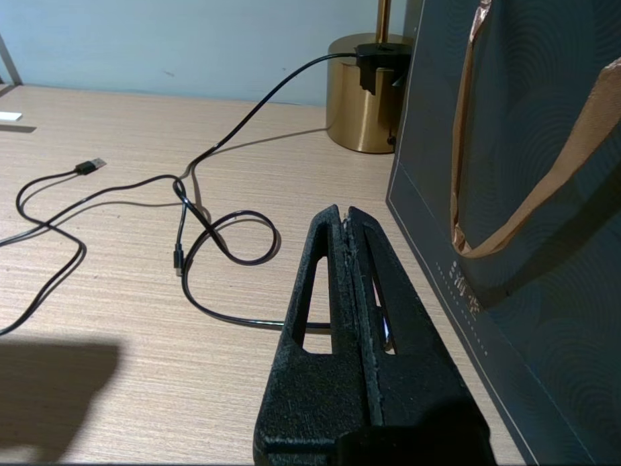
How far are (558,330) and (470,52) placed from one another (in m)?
0.168

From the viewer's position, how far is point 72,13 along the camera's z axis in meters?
0.578

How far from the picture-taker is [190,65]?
24.10 inches

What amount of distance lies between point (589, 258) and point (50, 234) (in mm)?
443

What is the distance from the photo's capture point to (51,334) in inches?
13.44

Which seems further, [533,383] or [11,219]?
[11,219]

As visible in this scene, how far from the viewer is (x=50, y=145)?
53.7 centimetres

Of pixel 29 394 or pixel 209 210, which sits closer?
pixel 29 394

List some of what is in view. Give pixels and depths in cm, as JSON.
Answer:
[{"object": "dark bag", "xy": [580, 215], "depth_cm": 21.2}]

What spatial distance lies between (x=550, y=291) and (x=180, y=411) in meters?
0.247

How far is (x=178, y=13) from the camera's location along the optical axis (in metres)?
0.564

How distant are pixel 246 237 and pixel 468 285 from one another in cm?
21.3

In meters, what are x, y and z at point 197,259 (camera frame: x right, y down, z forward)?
(-0.106, 0.025, 0.407)

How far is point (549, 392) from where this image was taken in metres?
0.253

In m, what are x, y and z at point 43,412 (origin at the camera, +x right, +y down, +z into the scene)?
(-0.183, 0.123, 0.295)

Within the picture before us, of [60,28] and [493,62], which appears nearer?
[493,62]

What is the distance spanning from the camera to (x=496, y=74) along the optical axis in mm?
258

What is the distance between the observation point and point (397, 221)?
0.456 m
